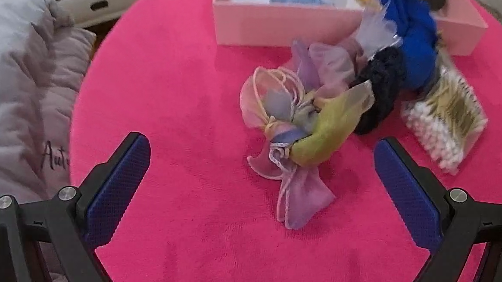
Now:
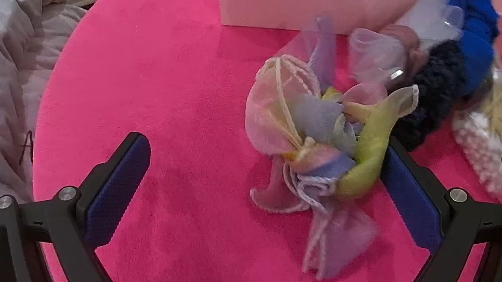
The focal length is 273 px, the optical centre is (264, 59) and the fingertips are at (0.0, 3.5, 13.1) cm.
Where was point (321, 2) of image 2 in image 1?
[292, 25]
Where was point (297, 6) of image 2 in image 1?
[272, 28]
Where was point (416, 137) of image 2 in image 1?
[365, 121]
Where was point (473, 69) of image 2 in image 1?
[414, 68]
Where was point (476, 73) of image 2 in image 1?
[418, 70]
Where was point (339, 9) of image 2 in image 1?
[305, 29]
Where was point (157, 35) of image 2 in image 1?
[168, 53]
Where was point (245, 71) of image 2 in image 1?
[238, 80]
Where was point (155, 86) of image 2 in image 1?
[170, 91]
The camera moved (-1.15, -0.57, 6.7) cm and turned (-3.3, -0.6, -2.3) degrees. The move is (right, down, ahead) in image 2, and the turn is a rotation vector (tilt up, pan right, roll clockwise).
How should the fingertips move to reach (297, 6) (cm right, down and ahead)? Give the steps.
Match in image 1: (272, 28)
Lens distortion: too large to triangulate
Depth ≈ 19.5 cm
Right of the camera = (x - centre x) × depth / focal length = (297 - 264) × 19.5 / 273 = 2.4 cm
Down from the camera = (y - centre y) × depth / focal length = (6 - 59) × 19.5 / 273 = -3.8 cm
From the fingertips = (right, down, depth) - fingertips = (2.4, -3.8, 19.5) - (0.0, 3.5, 13.1) = (2.4, -7.3, 6.4) cm
Would the fingertips close on that exact spot? no
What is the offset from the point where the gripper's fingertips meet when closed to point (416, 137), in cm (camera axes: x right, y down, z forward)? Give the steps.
Match in image 1: (365, 121)
Lens distortion: too large to triangulate
Depth ≈ 13.7 cm
Right of the camera ≈ 8.9 cm
Down from the camera ≈ 4.6 cm
From the fingertips = (right, down, depth) - fingertips = (8.9, 4.6, 13.7) - (0.0, 3.5, 13.1) = (8.9, 1.1, 0.6) cm
Would the fingertips close on that exact spot? no
